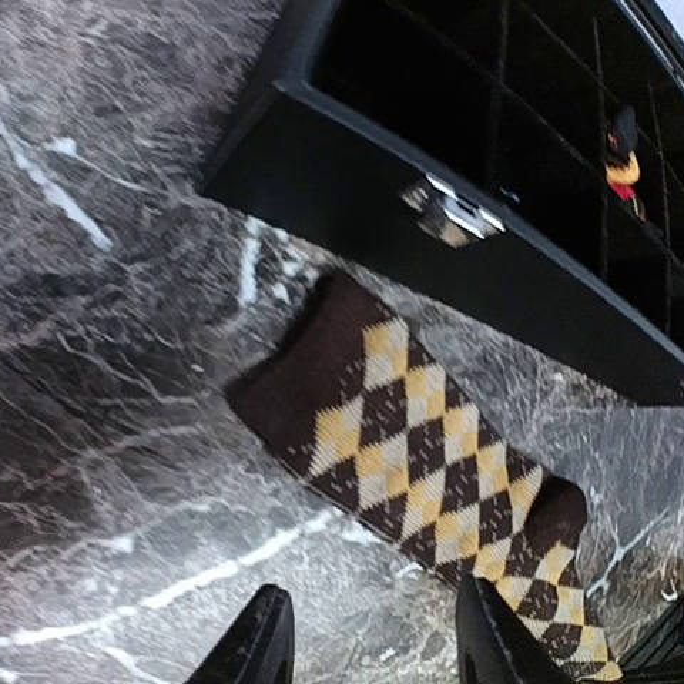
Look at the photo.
An arrow drawn on the photo from the metal latch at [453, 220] to the marble points which way horizontally, right or left? Answer: Left.
If the image were rotated 90 degrees clockwise, would the metal latch be above or below the marble? Answer: Below.
In image coordinates where y increases downward, which object has the bigger y value: the metal latch or the marble? Answer: The marble.
Reading the photo as a north-up map, which of the metal latch or the marble would you reach first when walking in from its southern edge? Answer: The marble.
